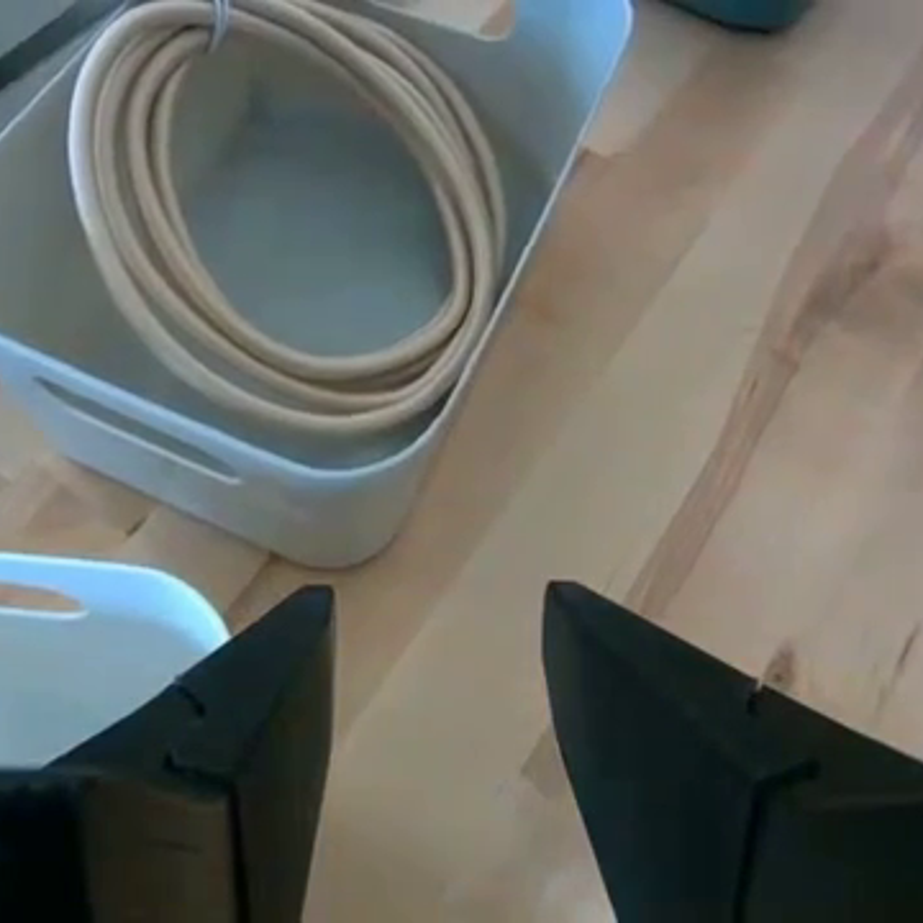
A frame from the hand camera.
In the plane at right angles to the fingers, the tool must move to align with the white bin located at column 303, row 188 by 3.2cm to the left and 4.9cm up.
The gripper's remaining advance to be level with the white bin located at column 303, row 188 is 24.0cm.
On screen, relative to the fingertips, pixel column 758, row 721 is lower.
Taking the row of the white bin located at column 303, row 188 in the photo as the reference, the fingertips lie below it.
